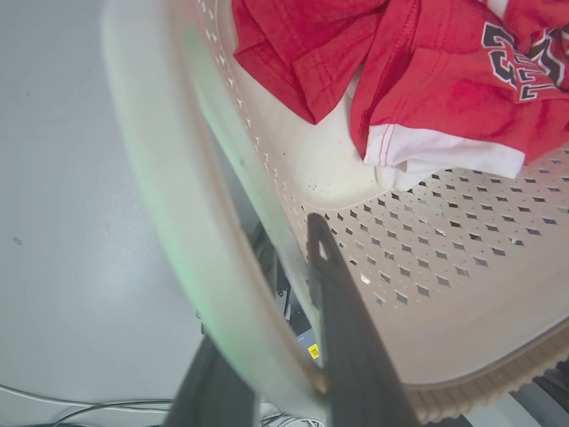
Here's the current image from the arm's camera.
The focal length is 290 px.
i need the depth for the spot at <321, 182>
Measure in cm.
That's 25.8 cm.

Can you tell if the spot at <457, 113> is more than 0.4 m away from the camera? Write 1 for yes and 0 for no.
0

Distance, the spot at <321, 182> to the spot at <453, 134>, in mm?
I get 113 mm.

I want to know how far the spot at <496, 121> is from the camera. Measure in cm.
Around 20.9 cm.

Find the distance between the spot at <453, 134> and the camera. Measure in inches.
It's 8.7 in away.

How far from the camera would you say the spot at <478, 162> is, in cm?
It's 21.7 cm away.

